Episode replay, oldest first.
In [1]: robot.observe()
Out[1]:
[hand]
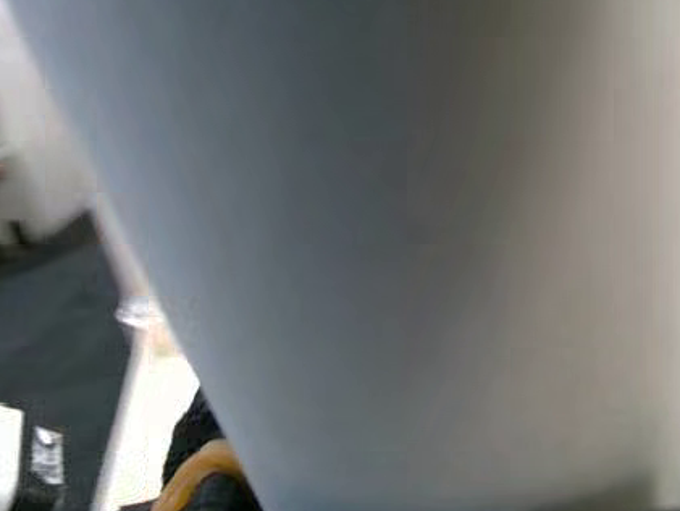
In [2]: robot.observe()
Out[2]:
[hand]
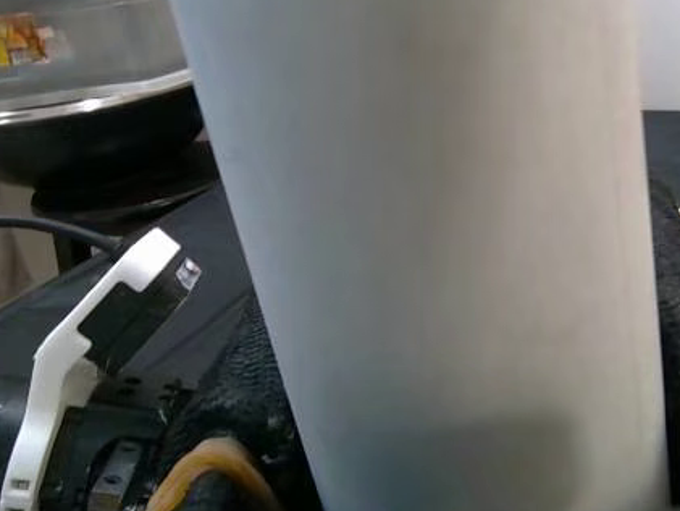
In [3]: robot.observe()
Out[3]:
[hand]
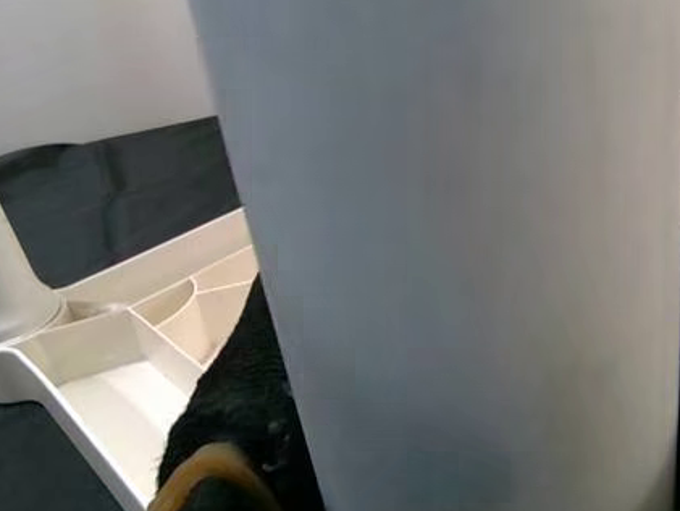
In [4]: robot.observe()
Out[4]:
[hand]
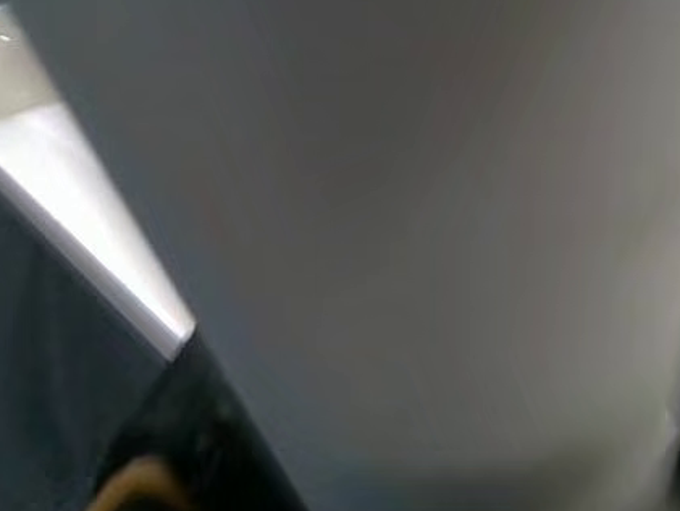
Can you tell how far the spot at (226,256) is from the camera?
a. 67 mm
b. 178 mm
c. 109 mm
a. 67 mm
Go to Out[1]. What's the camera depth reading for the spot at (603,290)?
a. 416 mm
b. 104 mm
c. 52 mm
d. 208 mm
c. 52 mm
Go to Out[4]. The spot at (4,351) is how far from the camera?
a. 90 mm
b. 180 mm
b. 180 mm
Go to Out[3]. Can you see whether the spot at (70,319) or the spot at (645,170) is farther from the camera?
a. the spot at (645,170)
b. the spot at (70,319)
b. the spot at (70,319)
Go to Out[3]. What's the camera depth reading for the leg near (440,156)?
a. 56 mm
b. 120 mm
a. 56 mm
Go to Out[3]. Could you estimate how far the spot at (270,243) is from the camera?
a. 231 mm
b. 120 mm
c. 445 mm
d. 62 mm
d. 62 mm
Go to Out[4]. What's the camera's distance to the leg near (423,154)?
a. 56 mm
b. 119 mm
a. 56 mm
